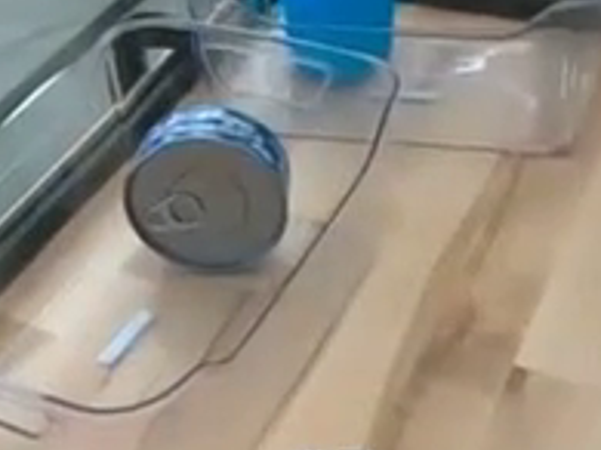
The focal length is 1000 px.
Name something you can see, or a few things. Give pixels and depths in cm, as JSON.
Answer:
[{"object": "can", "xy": [208, 183], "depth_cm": 51.1}]

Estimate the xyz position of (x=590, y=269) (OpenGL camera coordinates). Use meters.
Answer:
(0.153, -0.025, -0.540)

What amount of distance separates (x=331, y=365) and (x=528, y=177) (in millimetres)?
190

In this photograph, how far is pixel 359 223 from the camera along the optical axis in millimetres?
579

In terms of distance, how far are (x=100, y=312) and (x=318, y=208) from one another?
14.4 cm

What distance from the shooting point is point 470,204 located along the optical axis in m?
0.587

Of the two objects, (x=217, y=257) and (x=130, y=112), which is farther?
(x=130, y=112)

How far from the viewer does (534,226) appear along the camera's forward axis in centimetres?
57.0

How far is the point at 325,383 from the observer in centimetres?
48.5

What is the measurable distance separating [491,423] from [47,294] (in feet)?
0.814

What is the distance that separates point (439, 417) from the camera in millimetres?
466

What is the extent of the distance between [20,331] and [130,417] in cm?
9.1

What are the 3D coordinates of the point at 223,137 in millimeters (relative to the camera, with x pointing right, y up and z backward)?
(-39, 42, -499)

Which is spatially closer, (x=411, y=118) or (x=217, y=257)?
(x=217, y=257)

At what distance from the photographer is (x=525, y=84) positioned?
599 millimetres

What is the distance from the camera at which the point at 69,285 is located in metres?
0.548

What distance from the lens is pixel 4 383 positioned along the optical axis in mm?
485
